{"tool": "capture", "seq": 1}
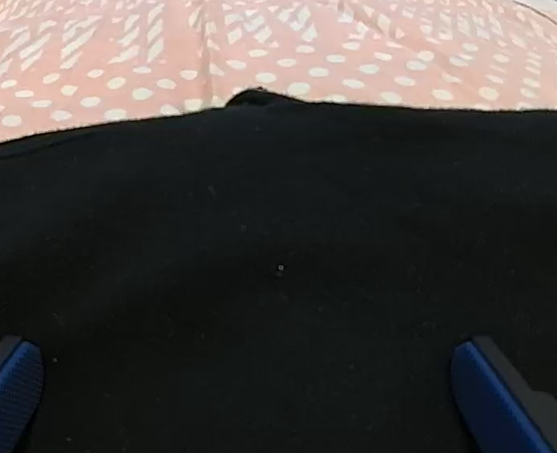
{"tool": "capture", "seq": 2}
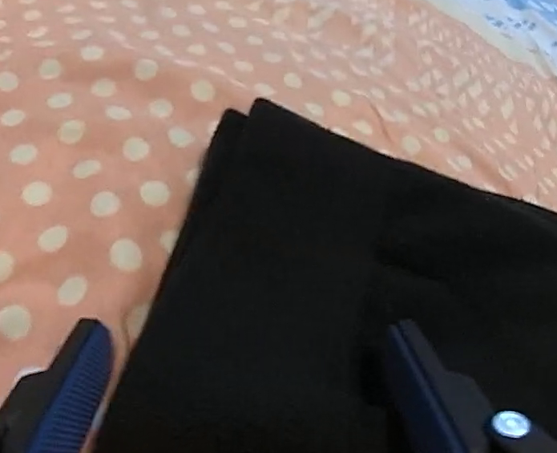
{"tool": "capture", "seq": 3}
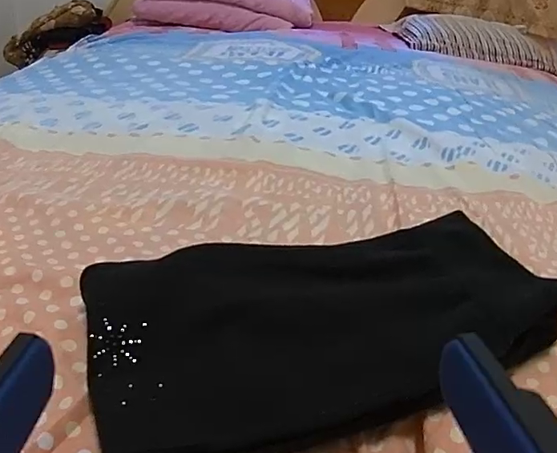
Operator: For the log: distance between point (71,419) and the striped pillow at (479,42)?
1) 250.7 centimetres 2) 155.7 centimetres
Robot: 2
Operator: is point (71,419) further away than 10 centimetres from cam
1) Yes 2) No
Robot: 1
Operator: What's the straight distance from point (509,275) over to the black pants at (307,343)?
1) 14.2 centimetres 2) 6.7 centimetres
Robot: 1
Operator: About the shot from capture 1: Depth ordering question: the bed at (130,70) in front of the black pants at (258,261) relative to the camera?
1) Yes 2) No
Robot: 2
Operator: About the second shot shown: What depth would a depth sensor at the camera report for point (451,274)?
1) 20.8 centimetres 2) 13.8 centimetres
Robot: 2
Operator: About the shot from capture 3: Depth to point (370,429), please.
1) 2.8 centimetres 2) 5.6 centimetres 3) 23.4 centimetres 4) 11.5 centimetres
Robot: 3
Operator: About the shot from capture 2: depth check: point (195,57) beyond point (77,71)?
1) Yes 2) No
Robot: 1
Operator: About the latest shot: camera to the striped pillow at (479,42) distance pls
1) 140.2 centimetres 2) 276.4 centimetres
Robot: 1
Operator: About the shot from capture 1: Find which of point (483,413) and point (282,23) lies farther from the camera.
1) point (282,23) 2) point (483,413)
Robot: 1
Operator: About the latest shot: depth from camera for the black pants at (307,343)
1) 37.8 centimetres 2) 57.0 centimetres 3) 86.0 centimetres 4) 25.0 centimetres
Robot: 4
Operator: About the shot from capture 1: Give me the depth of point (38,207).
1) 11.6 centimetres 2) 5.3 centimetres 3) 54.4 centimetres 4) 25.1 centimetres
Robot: 1
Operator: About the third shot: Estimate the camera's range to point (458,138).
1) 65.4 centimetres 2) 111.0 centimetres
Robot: 1
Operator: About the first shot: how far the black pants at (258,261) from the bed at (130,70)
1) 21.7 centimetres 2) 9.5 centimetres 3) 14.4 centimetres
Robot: 3
